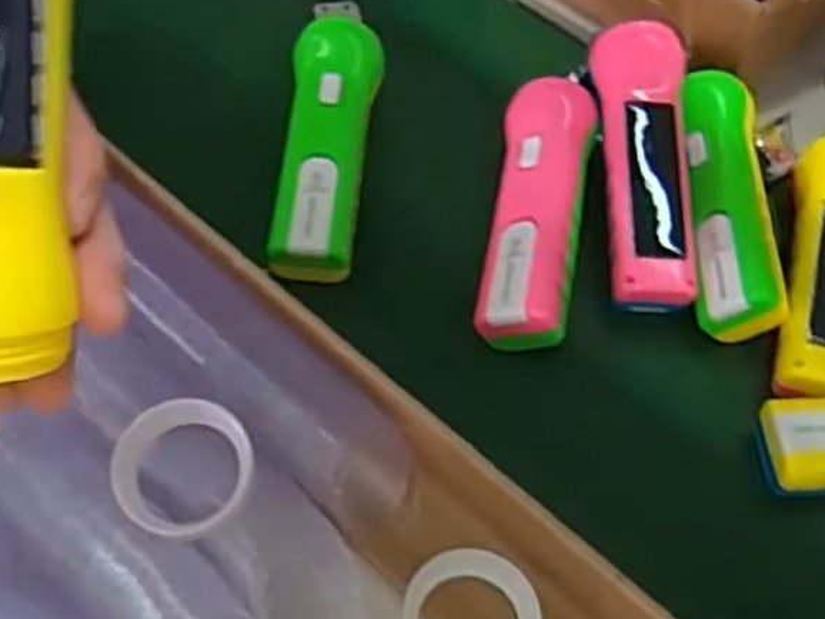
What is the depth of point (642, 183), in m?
0.49
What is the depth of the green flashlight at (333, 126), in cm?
52.0
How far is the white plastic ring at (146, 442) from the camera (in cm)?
38.3
